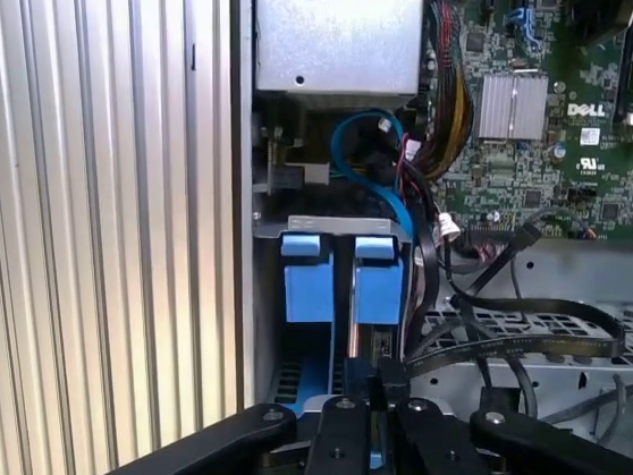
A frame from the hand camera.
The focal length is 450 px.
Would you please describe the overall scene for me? An opened computer case is seen from above, with a metal box, a circuit board, blue plastic parts and a tangle of cables inside. A ridged, pale metallic surface fills the left side. A black gripper reaches in from the bottom edge.
What depth does the camera see pixel (579,417) at? Give it in millimeters. No need to be exact. Reply in plain English. Looks like 256 mm.
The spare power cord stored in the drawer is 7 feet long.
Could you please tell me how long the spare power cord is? The spare power cord is 7 feet long.
Compute the depth of the green board at pixel (583,105) in camera coordinates. Give it in millimeters. No need to be exact. Reply in plain English. About 300 mm from the camera.
What's the camera's distance to the point at pixel (377,283)? Give it in millimeters. No need to be exact. Reply in plain English. 196 mm or so.
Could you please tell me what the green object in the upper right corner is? A computer circuit board.
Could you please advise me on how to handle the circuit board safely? Hold it gently by its edges.
Say which is more distant from the camera: pixel (311,354) or pixel (167,466). Reply in plain English. Pixel (311,354), it's more distant.
